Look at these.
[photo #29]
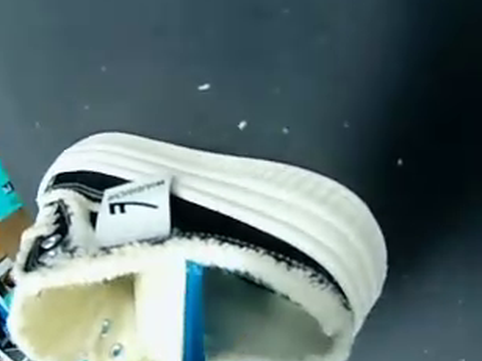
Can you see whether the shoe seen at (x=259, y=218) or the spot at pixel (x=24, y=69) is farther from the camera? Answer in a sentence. In this photo, of the shoe seen at (x=259, y=218) and the spot at pixel (x=24, y=69), the more distant one is the spot at pixel (x=24, y=69).
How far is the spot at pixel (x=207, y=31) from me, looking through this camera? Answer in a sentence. The camera is separated from the spot at pixel (x=207, y=31) by 12 centimetres.
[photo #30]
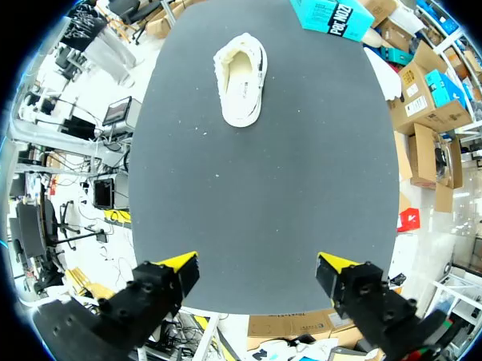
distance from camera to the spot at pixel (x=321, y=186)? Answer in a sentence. The distance between the lens and the spot at pixel (x=321, y=186) is 31 centimetres.
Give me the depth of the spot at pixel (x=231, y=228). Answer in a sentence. As far as I can tell, the spot at pixel (x=231, y=228) is 33 centimetres from the camera.
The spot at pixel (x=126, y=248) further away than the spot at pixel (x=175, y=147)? yes
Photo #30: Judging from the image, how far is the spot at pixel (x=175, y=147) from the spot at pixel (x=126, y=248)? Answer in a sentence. A straight line from the spot at pixel (x=175, y=147) to the spot at pixel (x=126, y=248) would be 142 centimetres long.
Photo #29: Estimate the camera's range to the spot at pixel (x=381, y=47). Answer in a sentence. From the lens, the spot at pixel (x=381, y=47) is about 9 centimetres away.
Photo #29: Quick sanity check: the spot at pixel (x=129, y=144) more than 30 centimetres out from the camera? no
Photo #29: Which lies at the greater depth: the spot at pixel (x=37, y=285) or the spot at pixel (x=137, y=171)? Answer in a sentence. Seen from the camera, of the spot at pixel (x=37, y=285) and the spot at pixel (x=137, y=171) the further one is the spot at pixel (x=137, y=171).
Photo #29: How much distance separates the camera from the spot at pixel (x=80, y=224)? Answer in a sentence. The spot at pixel (x=80, y=224) is at a depth of 15 centimetres.
